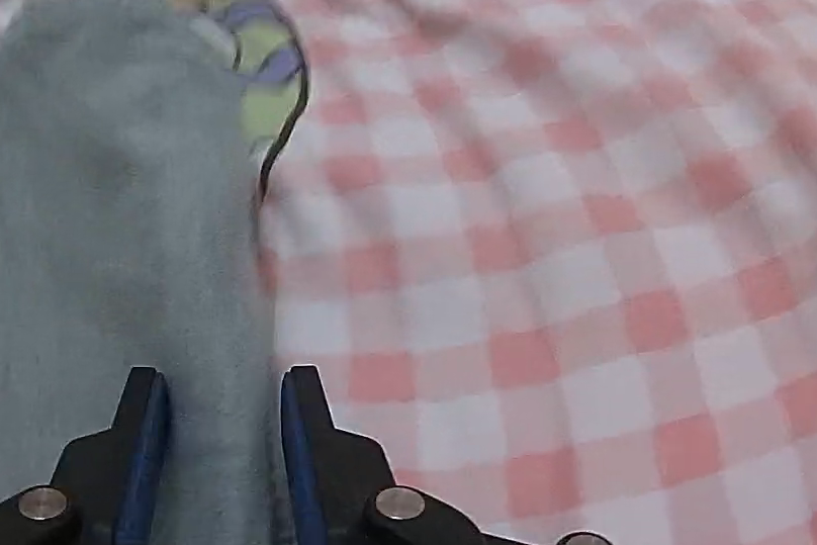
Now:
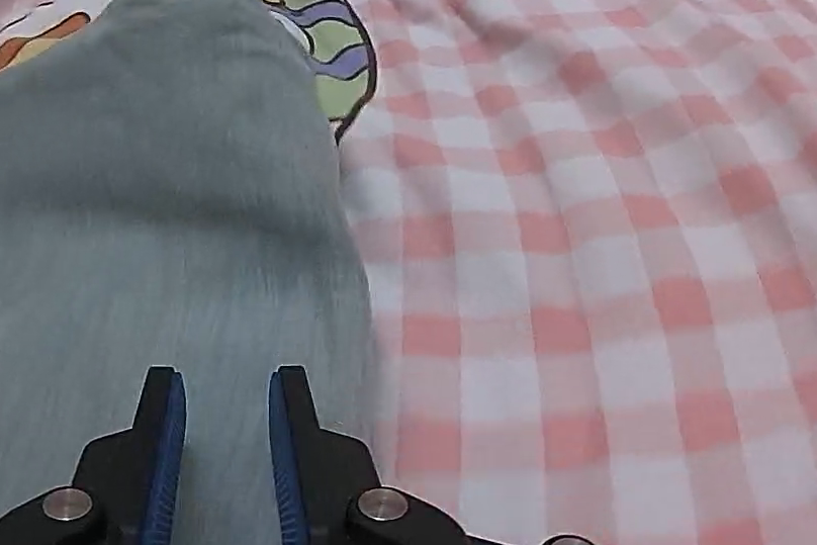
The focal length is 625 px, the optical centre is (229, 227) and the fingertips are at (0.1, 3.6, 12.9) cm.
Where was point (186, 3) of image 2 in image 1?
[98, 6]
